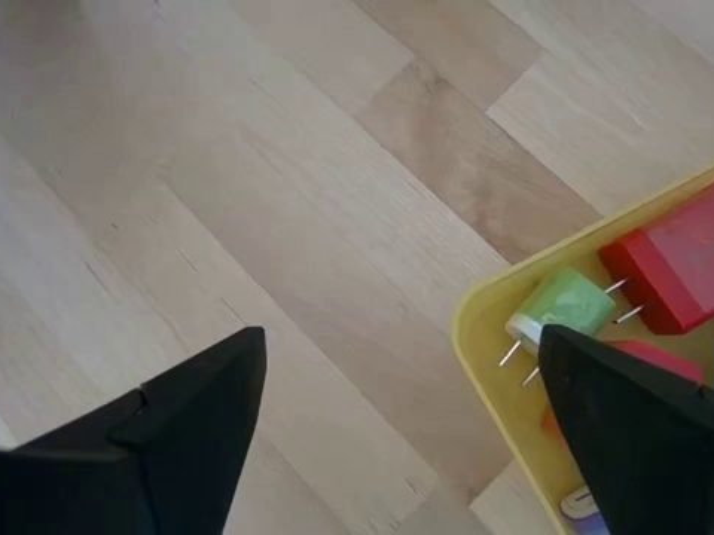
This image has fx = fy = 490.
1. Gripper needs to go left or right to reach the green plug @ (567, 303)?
Pretty sure it's right.
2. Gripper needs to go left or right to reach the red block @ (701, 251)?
Pretty sure it's right.
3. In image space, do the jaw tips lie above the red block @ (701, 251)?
No.
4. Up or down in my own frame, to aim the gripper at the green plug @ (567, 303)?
The gripper should go down.
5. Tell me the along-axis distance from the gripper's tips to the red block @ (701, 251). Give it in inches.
3.4 inches ahead.
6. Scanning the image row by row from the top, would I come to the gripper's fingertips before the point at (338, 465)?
Yes.
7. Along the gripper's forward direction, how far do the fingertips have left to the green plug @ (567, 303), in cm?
About 8.1 centimeters.
